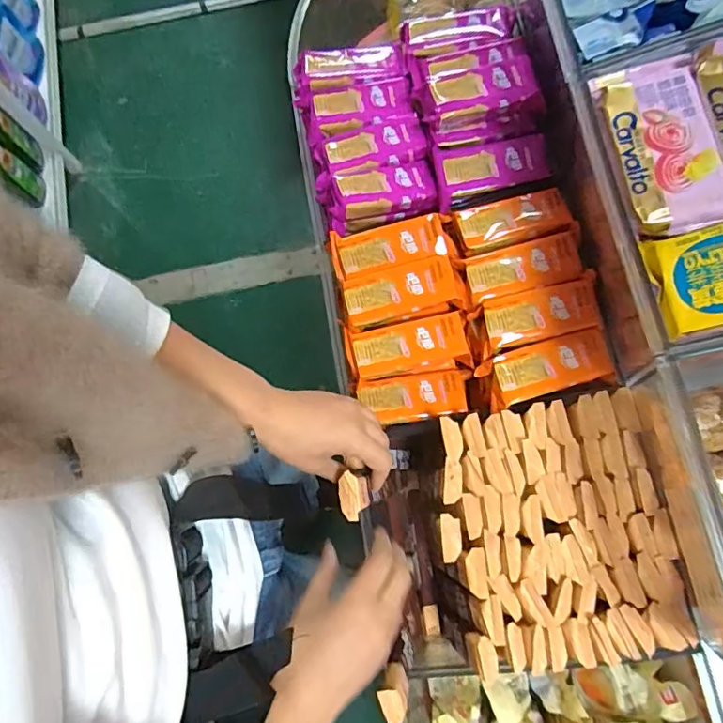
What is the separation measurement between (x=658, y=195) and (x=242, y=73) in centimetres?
154.4

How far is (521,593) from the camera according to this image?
0.476 metres

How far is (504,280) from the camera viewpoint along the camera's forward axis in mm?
535

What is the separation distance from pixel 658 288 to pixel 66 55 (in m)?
1.735

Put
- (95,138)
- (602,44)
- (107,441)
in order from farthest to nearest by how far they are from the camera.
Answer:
1. (95,138)
2. (602,44)
3. (107,441)

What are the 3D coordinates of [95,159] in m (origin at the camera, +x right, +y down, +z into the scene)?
(-0.732, -0.556, 1.442)

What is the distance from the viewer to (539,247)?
1.760 ft

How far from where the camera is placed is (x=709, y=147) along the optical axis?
0.381 metres

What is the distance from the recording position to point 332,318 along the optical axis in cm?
63.5

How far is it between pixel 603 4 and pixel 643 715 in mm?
672

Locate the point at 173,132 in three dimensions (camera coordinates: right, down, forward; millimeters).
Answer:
(-556, -675, 1549)

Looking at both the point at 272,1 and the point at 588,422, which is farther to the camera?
the point at 272,1

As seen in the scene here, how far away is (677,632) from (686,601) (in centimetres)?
2.8

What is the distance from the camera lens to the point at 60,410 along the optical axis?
0.240 meters

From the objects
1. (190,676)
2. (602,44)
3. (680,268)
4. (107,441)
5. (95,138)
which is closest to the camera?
(107,441)

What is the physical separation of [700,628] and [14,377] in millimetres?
565

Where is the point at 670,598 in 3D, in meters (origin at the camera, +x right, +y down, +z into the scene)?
(0.273, 0.209, 0.462)

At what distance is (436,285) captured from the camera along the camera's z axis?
538mm

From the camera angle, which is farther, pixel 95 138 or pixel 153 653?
pixel 95 138

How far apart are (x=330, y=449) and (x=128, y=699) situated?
233 millimetres

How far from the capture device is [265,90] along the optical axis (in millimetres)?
1594

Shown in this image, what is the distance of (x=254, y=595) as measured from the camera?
15.11 inches
